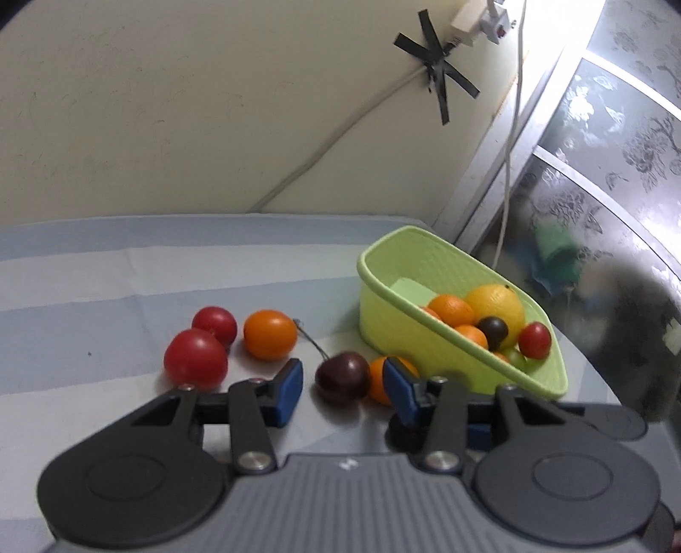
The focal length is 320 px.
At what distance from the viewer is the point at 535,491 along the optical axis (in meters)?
0.04

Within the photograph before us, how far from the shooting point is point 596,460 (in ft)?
0.15

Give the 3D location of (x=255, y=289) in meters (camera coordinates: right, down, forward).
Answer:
(-0.065, -0.002, 0.218)

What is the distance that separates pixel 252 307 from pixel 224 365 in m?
0.07

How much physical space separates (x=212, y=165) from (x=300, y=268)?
13.4cm

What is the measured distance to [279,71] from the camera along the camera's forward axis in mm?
238

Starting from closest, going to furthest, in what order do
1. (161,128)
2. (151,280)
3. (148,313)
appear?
(148,313) → (151,280) → (161,128)

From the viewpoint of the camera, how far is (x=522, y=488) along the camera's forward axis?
46 millimetres

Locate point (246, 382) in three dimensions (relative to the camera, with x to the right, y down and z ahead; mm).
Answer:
(-34, 30, 99)

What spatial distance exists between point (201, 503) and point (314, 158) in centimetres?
35.2

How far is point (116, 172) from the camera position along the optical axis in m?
0.20

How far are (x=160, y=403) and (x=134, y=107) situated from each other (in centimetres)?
23.5

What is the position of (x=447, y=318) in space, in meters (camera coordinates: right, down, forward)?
(0.070, 0.019, 0.218)

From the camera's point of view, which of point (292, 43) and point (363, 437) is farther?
point (292, 43)

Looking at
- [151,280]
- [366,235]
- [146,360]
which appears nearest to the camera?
[146,360]

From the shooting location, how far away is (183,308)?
17.2 centimetres

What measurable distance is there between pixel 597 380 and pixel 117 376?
53.7 cm

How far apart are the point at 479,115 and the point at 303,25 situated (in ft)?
1.29

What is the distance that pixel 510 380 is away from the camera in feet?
0.52

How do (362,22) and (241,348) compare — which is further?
(362,22)

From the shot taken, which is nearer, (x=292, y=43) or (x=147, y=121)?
(x=147, y=121)

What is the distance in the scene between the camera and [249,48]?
20.3cm

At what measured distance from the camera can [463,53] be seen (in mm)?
345
